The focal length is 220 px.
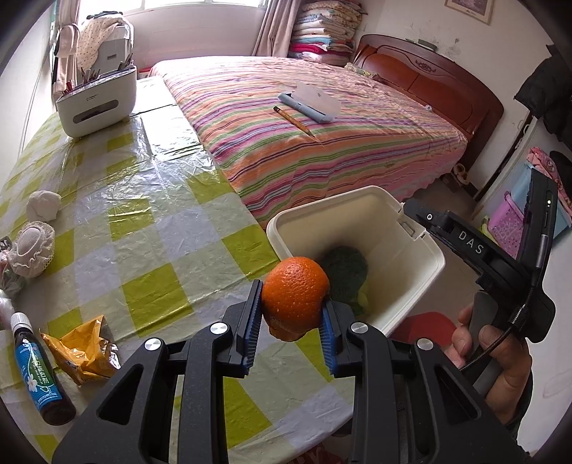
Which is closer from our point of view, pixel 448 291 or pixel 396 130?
pixel 396 130

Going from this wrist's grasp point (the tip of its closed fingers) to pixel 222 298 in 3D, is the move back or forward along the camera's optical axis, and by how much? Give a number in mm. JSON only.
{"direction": "forward", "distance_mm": 47}

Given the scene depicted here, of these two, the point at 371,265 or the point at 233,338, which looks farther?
the point at 371,265

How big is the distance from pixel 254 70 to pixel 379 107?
56.2 cm

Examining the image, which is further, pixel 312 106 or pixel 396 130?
pixel 396 130

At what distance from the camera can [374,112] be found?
0.662m

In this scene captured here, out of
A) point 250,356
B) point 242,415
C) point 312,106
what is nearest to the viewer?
point 250,356

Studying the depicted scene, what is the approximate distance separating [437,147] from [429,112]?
2.961ft

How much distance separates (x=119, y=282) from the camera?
0.160m

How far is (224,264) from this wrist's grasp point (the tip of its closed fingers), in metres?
0.090

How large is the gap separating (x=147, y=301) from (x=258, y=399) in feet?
0.402

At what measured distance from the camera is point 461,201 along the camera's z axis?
1433 mm

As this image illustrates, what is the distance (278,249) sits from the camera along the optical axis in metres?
0.213

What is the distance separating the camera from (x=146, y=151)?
0.948 ft

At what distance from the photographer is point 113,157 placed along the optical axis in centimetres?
26.7

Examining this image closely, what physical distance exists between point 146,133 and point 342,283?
1.473 ft

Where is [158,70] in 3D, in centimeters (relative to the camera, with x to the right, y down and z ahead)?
(-69.3, -88.4, 78.6)

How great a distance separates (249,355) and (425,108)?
212.1 cm

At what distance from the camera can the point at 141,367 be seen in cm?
5.1

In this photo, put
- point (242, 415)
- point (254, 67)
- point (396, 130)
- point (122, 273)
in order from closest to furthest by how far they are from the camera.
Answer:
point (242, 415)
point (122, 273)
point (396, 130)
point (254, 67)

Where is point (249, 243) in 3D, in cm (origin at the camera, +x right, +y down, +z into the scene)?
(-3.8, 0.9, 21.9)

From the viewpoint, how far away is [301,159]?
381 millimetres

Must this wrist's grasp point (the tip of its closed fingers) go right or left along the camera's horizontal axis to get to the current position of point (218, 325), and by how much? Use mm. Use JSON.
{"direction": "left", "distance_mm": 27}

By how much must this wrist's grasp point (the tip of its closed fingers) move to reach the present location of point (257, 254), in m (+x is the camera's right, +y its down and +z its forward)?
(-0.029, -0.015, 0.082)

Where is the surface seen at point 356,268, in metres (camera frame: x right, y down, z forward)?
(0.114, 0.057, 0.351)

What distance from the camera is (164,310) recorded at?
158 mm

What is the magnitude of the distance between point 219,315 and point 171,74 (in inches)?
40.68
